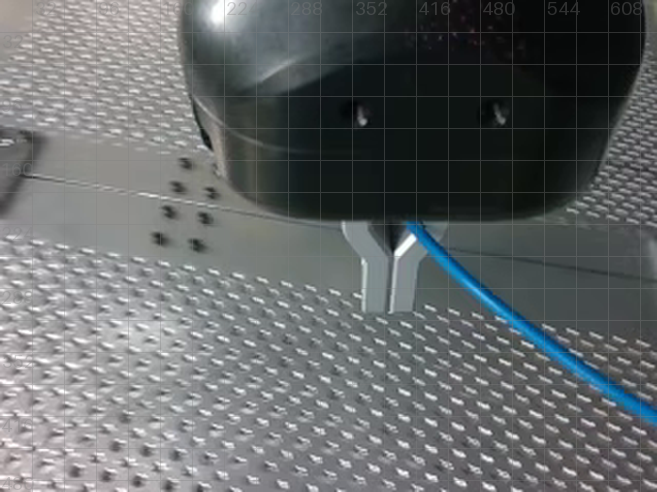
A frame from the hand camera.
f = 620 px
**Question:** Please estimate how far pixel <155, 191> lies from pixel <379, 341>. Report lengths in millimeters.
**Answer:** about 238mm

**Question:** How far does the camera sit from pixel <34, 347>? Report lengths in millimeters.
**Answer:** about 453mm

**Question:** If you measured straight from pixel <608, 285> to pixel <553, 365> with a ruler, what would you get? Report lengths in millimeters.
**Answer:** about 108mm

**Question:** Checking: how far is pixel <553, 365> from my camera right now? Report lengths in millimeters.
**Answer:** about 491mm

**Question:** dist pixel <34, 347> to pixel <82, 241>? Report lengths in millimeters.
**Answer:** about 99mm

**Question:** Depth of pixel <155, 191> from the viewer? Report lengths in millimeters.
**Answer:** about 555mm

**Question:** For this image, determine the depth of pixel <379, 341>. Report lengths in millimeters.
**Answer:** about 487mm

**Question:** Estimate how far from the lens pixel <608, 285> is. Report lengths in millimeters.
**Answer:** about 548mm

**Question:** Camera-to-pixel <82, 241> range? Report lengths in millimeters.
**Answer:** about 514mm

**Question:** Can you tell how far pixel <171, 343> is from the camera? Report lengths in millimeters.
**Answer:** about 464mm

